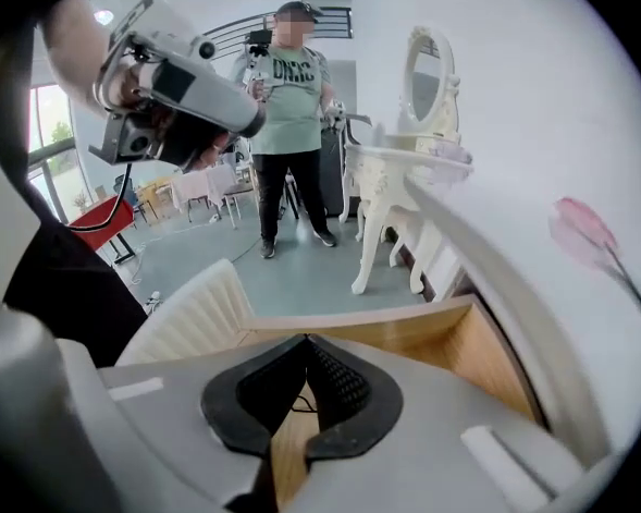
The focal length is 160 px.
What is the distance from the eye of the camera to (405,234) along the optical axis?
992mm

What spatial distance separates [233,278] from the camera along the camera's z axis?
0.419 ft

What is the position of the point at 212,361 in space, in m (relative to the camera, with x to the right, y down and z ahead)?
(-0.047, 0.047, 0.057)

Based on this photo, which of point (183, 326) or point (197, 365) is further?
point (183, 326)

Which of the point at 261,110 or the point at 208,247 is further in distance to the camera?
the point at 208,247

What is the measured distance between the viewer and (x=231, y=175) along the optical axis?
79.62 inches

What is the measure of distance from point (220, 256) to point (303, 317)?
147.8 cm

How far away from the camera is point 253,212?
6.695ft

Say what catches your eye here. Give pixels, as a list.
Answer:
- open wooden drawer (473, 351)

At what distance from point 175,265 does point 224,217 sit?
99.4 cm

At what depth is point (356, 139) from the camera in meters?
1.409

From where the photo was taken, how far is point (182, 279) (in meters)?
1.112

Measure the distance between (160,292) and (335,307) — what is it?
1410 mm

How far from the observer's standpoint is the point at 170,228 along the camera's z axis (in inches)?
76.84

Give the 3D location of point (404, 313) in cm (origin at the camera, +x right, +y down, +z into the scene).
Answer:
(9.1, 6.1, 16.3)

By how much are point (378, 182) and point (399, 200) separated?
0.131 m

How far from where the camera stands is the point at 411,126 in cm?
86.0

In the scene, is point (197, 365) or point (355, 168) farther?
point (355, 168)
